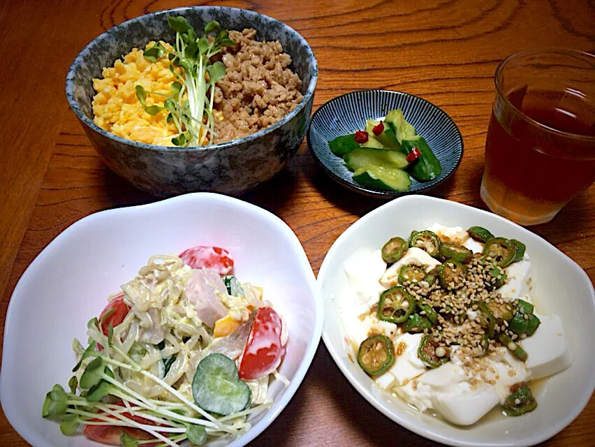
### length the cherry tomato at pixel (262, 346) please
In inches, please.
around 1.4 inches

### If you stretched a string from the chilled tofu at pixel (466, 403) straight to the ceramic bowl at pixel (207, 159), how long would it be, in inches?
around 7.4 inches

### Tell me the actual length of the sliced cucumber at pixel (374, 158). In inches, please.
around 1.7 inches

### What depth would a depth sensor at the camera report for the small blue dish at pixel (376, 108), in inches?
around 21.2 inches

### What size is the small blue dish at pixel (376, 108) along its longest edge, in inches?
around 4.3 inches

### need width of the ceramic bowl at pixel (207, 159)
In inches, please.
around 5.5 inches

